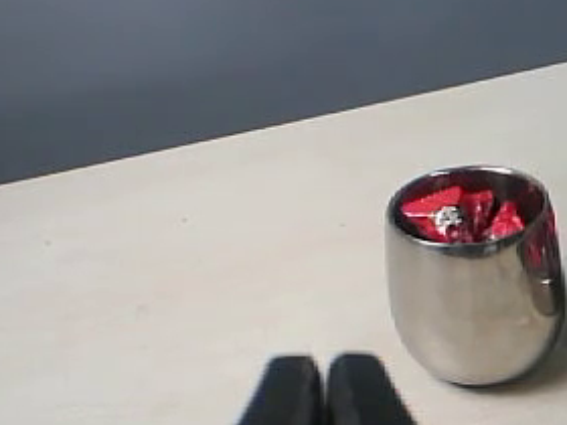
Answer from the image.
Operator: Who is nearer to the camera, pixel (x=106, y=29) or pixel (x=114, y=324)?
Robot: Pixel (x=114, y=324) is nearer.
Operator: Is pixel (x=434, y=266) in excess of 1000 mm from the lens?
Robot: no
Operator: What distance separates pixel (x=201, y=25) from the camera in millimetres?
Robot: I'd say 939 mm.
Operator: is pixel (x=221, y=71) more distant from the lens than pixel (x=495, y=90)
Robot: yes
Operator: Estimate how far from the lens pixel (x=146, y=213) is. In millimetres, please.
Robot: About 654 mm.
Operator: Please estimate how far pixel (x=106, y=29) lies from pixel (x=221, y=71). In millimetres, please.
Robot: Approximately 116 mm.
